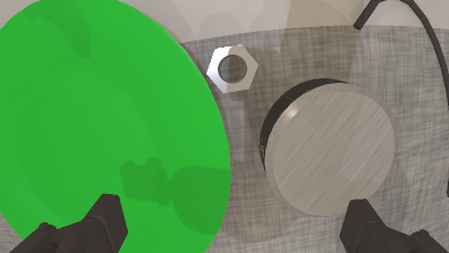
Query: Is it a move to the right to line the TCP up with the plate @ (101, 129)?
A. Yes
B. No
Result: B
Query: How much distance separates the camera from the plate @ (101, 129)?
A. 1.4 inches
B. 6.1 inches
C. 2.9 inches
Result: B
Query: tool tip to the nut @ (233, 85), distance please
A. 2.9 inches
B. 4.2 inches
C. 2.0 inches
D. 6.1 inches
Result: A
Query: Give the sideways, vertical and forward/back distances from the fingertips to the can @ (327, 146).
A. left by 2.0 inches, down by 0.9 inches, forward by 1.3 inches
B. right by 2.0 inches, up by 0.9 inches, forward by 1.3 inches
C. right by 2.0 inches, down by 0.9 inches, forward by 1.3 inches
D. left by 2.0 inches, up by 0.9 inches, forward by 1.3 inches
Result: B
